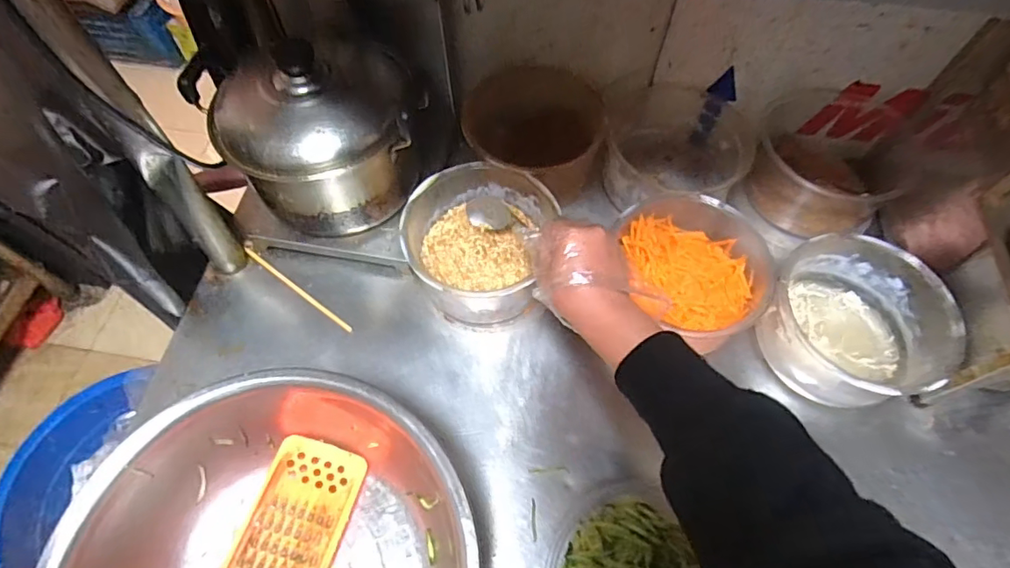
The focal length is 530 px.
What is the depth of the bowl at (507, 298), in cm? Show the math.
Opposite edges: (479, 161), (479, 326)
True size ≈ 19.4 cm
Apparent size = 326 - 161 = 165 px
Depth = focal length × true size / apparent size = 530 × 19.4 / 165 = 62.3 cm
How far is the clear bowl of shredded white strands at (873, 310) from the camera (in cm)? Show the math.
Opposite edges: (754, 331), (966, 331)
True size ≈ 23.4 cm
Apparent size = 966 - 754 = 212 px
Depth = focal length × true size / apparent size = 530 × 23.4 / 212 = 58.5 cm
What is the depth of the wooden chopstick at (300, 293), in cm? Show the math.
Opposite edges: (244, 248), (352, 332)
True size ≈ 16.8 cm
Apparent size = √((352 - 244)² + (332 - 248)²) = 137 px
Depth = focal length × true size / apparent size = 530 × 16.8 / 137 = 65.0 cm
